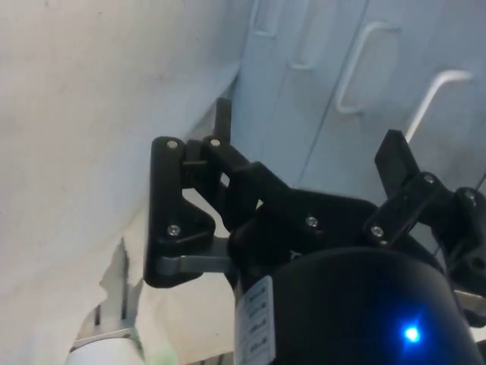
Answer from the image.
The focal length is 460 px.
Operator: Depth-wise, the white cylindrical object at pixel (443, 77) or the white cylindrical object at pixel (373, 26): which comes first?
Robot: white cylindrical object at pixel (443, 77)
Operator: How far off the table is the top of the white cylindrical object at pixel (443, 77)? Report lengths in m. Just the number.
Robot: 0.290
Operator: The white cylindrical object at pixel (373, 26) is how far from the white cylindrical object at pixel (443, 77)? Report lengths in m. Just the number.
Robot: 0.071
